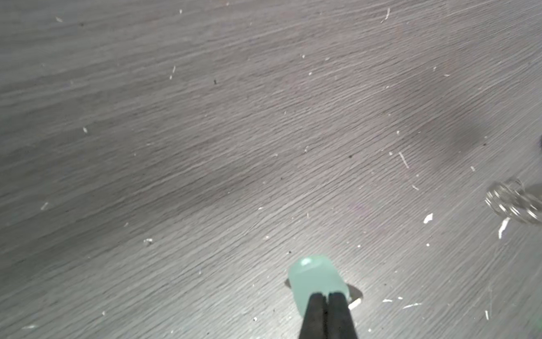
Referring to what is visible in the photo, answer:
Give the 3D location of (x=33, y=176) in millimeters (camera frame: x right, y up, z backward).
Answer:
(-124, -2, -177)

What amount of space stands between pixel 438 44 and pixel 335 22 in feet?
0.41

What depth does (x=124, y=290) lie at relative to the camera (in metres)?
0.18

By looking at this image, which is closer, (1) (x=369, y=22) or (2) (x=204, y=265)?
(2) (x=204, y=265)

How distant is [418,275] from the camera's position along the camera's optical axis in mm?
231

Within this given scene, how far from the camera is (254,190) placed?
0.20 metres

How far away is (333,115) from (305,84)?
0.03m

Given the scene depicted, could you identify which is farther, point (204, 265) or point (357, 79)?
point (357, 79)

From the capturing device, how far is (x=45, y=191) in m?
0.18

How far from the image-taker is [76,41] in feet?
0.61

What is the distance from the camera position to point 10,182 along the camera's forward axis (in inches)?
6.88

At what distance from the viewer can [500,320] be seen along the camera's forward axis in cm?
25.1

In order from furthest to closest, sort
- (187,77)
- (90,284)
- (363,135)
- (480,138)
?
(480,138) > (363,135) > (187,77) > (90,284)

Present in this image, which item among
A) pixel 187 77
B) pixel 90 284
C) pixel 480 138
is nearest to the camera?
pixel 90 284

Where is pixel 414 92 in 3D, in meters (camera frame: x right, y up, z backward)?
(0.142, 0.071, -0.248)

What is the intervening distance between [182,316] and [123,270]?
0.141 feet

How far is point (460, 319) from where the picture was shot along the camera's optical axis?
0.24 meters

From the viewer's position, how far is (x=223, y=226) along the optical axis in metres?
0.20

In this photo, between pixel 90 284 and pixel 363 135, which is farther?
pixel 363 135

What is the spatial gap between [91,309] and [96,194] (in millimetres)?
59

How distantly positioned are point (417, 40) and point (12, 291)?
341mm

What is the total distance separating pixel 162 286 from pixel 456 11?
37.2 centimetres

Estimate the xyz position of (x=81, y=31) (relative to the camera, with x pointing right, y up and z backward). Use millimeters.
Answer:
(-111, 79, -188)
